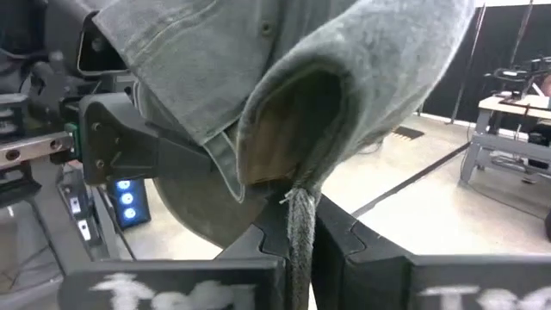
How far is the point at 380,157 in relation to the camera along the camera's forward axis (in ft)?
10.462

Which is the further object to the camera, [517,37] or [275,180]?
[517,37]

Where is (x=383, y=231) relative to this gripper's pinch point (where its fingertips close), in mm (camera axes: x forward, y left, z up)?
(1929, -787, -553)

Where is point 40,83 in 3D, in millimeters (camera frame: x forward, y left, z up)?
(174, 146, 43)

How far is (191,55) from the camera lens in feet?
0.410

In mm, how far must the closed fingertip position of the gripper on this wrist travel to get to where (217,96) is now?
60

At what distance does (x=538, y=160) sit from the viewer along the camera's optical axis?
7.144 ft

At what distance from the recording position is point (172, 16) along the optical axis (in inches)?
4.85

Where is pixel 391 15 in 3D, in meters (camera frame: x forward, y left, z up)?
(0.076, -0.032, 0.038)

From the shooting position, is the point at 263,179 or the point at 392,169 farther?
the point at 392,169

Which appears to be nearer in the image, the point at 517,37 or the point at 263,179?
the point at 263,179

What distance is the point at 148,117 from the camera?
153 mm

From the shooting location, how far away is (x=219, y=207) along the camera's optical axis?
146mm

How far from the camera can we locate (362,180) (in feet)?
8.894

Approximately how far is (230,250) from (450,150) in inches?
154.93

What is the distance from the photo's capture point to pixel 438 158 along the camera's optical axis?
123.50 inches

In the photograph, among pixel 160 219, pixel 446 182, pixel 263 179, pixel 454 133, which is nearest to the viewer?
pixel 263 179

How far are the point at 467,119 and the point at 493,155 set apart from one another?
161.6 cm

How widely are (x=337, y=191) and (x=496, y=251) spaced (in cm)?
118.1

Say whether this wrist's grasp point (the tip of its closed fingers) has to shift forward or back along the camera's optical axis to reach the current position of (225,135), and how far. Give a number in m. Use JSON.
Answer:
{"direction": "forward", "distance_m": 0.020}

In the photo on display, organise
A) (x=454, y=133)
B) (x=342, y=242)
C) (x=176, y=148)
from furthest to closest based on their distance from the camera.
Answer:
(x=454, y=133), (x=176, y=148), (x=342, y=242)

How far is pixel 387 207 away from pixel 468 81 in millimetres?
2637

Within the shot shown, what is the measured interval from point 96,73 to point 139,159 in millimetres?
63

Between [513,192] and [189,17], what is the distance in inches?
127.08

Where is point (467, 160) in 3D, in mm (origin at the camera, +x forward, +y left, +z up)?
(2549, -1777, -71)

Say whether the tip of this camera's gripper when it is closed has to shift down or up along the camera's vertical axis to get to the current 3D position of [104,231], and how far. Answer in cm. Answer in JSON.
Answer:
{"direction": "down", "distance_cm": 36.4}

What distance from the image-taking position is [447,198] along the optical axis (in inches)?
94.95
